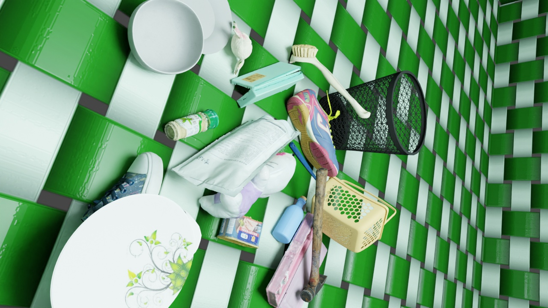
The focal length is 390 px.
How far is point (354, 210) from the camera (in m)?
0.984
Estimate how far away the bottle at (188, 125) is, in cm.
77.4
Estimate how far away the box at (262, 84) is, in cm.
92.4
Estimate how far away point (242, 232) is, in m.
0.823
